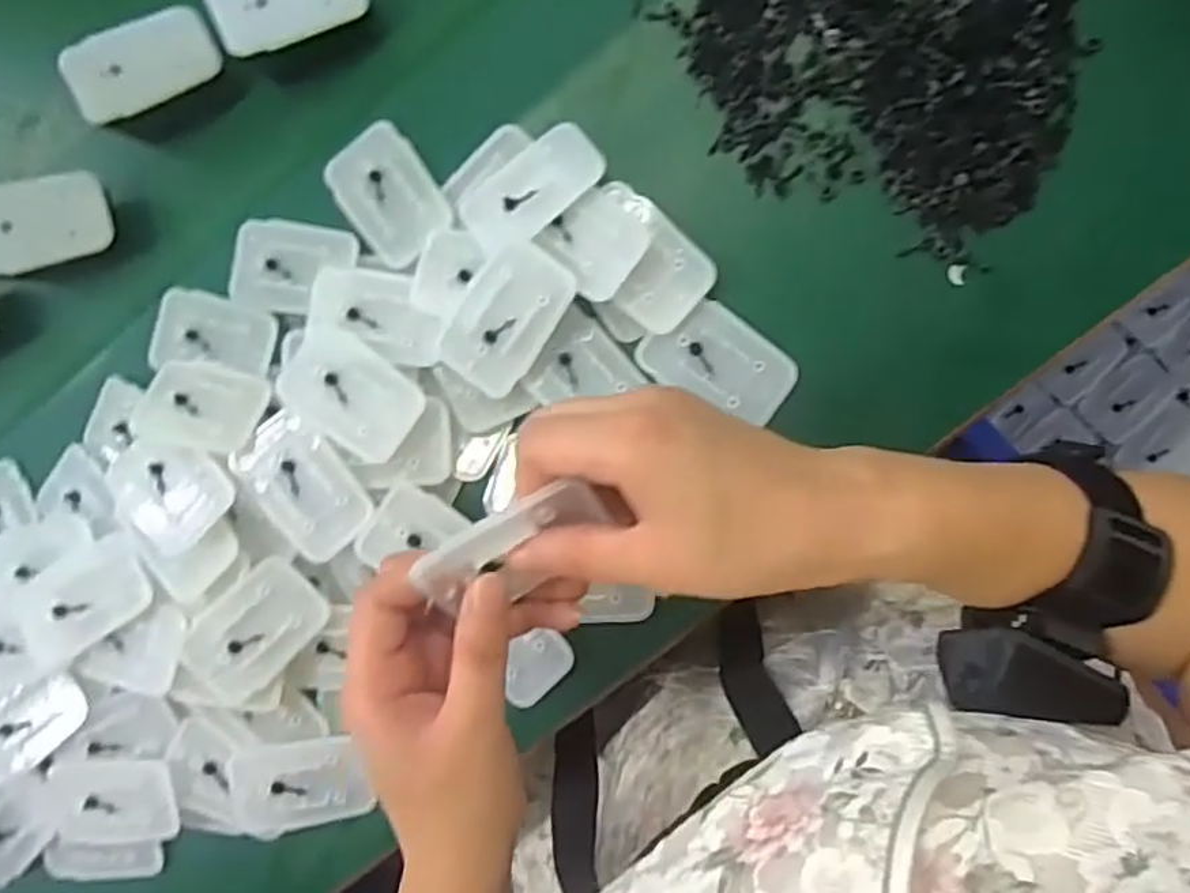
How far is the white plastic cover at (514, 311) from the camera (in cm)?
37.9
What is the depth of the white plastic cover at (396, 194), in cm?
40.7
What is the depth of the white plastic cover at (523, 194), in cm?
39.1
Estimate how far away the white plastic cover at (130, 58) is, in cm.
40.4
